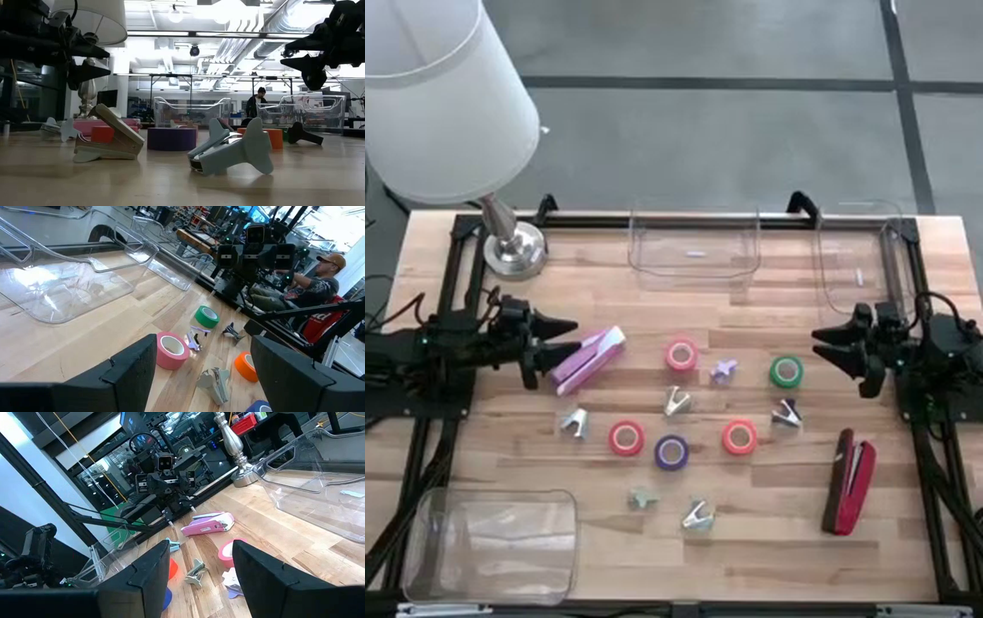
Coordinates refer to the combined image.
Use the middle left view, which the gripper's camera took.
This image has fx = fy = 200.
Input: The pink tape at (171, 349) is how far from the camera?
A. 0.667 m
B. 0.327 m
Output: B
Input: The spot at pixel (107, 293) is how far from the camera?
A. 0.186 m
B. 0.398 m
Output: B
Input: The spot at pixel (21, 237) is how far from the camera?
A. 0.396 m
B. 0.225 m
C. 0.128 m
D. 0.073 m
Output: B
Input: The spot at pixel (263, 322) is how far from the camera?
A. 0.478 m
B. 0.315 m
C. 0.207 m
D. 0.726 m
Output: D
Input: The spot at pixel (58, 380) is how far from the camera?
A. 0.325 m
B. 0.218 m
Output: B
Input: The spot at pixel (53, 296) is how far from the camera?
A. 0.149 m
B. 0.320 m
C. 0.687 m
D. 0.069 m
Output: B
